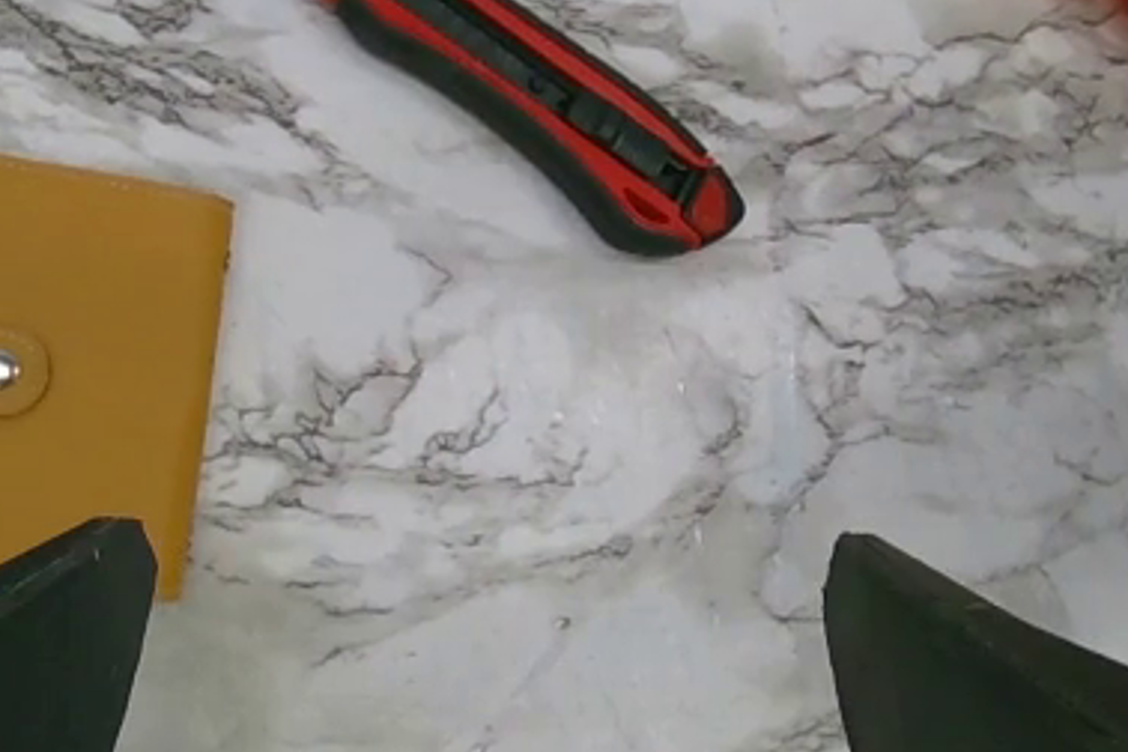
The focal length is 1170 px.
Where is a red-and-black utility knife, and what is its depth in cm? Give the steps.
Location: (640, 177)
Opposite edges: (463, 102), (532, 16)
Size in the image = √((532 − 463)² + (102 − 16)²) = 110 px
Real size ≈ 3.2 cm
Depth = focal length × real size ÷ size in the image = 1170 × 3.2 ÷ 110 = 34.0 cm
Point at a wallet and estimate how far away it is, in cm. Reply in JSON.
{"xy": [43, 335], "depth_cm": 28.1}
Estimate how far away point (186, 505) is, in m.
0.296
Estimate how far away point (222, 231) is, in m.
0.301
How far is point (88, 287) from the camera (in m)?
0.285
